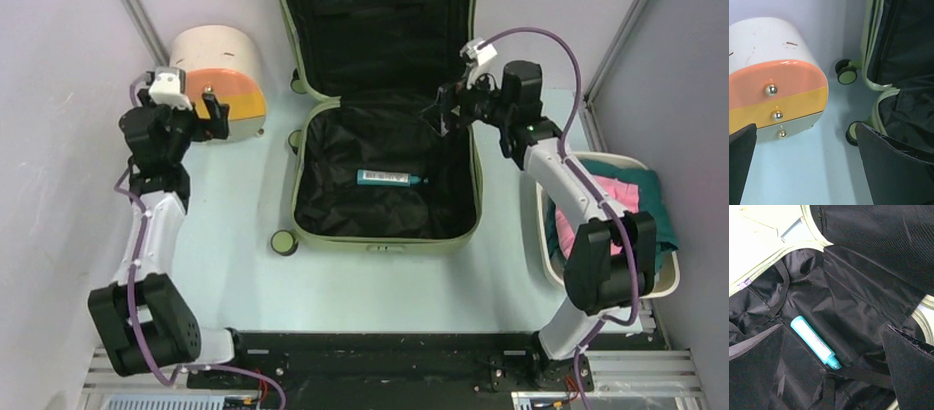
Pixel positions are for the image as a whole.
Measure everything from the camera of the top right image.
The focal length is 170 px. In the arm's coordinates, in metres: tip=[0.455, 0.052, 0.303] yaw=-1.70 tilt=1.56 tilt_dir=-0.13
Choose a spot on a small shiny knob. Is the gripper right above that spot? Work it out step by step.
Small shiny knob: pixel (771, 90)
Spot straight below the gripper: (811, 194)
Error right in the picture: about -0.060 m
Error up in the picture: about 0.114 m
Picture right, in the arm's axes = (cos(yaw), sin(yaw)) = (cos(-1.70), sin(-1.70)) = (-0.129, -0.992)
Picture up, in the arm's axes = (-sin(yaw), cos(yaw)) = (0.992, -0.129)
Move = error right * picture right + error up * picture up = -0.060 * (-0.129, -0.992) + 0.114 * (0.992, -0.129) = (0.121, 0.045) m
Goal = tip + move = (0.455, 0.052) + (0.121, 0.045) = (0.576, 0.097) m
Length of the move = sqrt(0.121^2 + 0.045^2) = 0.129 m
Lined up (within 0.02 m)? 0.129 >= 0.02, so no
